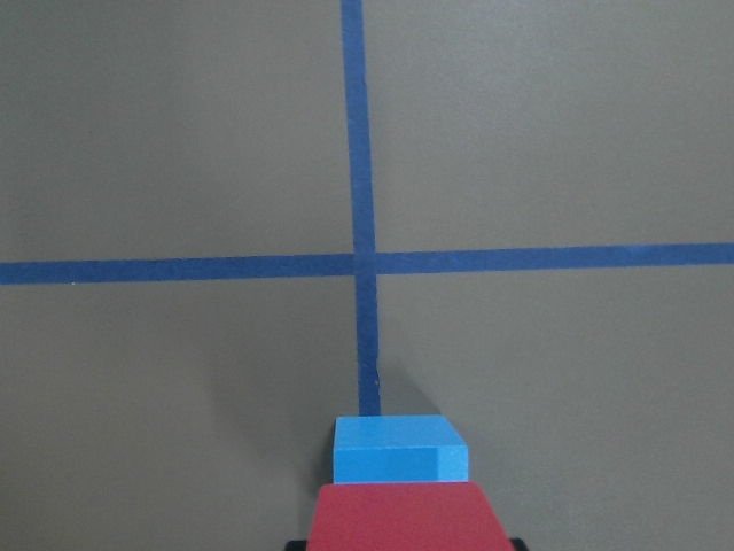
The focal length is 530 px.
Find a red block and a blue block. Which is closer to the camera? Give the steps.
Red block: pixel (398, 517), depth ≈ 14.9 cm
Blue block: pixel (400, 447), depth ≈ 19.6 cm
Comparison: 14.9 < 19.6
Answer: red block
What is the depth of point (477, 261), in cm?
24.6
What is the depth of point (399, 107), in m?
0.246
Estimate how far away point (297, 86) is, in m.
0.245
